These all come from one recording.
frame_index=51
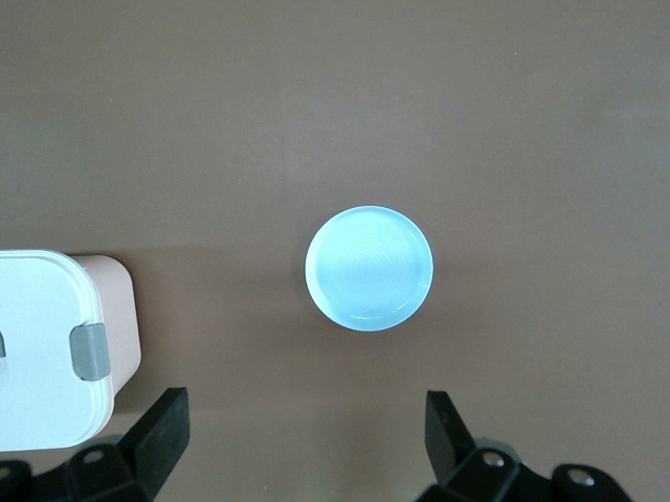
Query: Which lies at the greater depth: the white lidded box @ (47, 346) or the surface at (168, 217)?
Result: surface at (168, 217)
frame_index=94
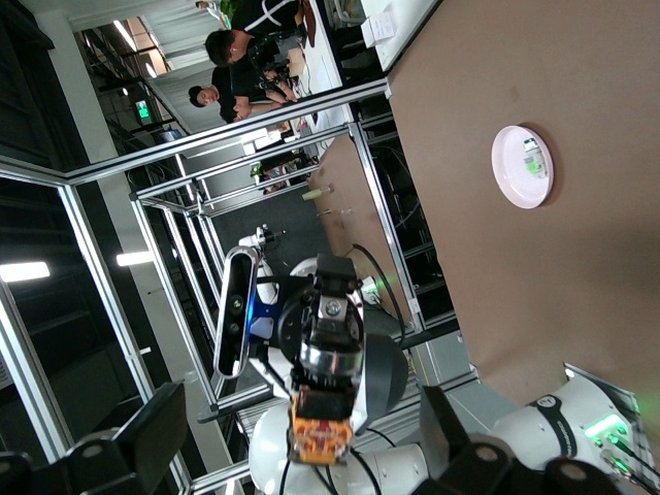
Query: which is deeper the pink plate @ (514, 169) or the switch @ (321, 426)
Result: pink plate
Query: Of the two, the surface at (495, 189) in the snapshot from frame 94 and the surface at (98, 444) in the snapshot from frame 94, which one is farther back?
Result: surface at (495, 189) in the snapshot from frame 94
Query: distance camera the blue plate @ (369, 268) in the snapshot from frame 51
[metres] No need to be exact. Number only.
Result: 0.60
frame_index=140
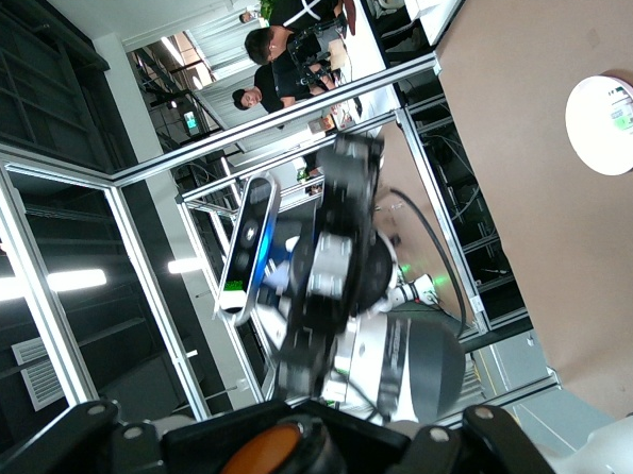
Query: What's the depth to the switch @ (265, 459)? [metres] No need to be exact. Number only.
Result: 0.09
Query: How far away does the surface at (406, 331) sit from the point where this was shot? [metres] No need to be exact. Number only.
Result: 0.28
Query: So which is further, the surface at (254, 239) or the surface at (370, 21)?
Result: surface at (370, 21)
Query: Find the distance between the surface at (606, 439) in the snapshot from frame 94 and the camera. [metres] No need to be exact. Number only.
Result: 0.82
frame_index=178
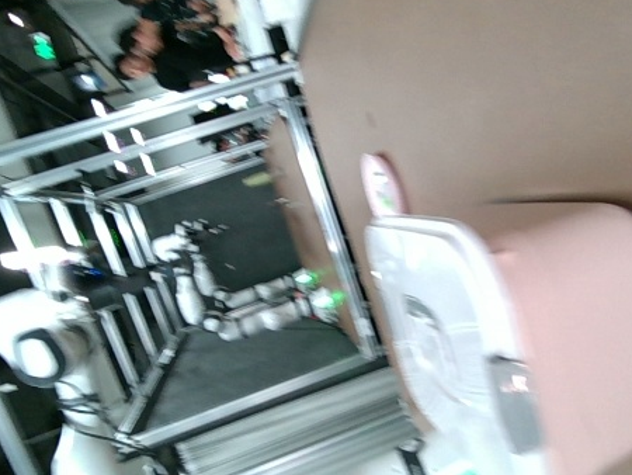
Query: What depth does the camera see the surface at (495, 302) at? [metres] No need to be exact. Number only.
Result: 0.33
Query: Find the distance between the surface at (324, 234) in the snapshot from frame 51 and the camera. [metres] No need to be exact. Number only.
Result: 0.58
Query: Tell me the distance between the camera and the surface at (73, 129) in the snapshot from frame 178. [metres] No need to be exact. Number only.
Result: 1.60
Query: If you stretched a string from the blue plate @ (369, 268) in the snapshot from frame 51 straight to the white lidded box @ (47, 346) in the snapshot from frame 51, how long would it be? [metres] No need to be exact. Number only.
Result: 0.41
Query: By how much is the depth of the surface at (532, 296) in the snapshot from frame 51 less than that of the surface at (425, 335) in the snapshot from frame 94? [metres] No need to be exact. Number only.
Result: 1.58
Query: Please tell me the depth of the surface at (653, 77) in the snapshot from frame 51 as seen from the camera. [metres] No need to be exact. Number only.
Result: 0.56
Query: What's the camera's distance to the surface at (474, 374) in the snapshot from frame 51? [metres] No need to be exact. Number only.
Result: 0.63
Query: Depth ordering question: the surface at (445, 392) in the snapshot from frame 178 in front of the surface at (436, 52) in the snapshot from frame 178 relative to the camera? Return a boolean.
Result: true
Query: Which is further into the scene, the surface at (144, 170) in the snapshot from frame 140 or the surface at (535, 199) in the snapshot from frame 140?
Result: surface at (144, 170) in the snapshot from frame 140
